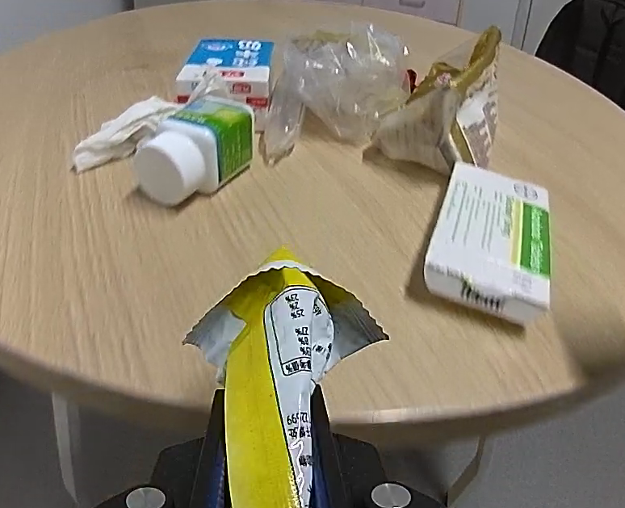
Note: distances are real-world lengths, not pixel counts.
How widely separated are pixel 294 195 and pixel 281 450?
20.2 centimetres

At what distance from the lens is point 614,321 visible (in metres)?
0.22

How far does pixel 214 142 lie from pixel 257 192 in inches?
1.60

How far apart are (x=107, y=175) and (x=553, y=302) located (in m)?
0.26

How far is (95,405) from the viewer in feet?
0.57

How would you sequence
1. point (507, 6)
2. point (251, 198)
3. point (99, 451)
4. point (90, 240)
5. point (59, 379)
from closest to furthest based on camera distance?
point (59, 379) < point (90, 240) < point (251, 198) < point (99, 451) < point (507, 6)

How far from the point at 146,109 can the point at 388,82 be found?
0.16m

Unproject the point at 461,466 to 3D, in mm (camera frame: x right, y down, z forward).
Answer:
(316, 429, 927)

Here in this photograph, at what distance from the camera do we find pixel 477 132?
11.94 inches

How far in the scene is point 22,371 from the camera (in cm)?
17.8

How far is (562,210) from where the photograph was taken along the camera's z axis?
30.1cm

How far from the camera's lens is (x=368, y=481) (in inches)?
3.23

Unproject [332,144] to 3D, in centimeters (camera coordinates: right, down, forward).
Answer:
(1.4, -7.4, 33.4)

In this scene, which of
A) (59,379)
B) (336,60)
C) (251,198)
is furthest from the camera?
(336,60)

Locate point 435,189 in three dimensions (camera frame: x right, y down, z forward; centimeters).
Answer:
(7.6, -4.0, 29.9)

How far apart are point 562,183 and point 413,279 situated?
0.605ft

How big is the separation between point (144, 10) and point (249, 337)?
761 millimetres

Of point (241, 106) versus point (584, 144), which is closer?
point (241, 106)

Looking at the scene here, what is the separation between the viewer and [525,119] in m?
0.43

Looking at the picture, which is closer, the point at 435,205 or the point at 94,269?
the point at 94,269

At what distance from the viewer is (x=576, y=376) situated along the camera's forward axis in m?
0.19

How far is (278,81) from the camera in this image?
1.107 feet
